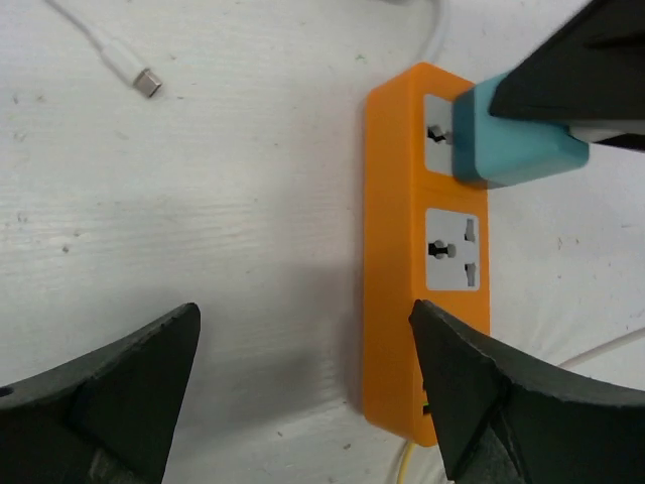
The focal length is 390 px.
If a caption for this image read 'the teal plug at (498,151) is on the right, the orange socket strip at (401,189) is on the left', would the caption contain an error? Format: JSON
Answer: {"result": "no"}
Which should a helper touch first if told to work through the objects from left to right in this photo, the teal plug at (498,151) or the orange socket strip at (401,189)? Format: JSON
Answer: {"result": "the orange socket strip"}
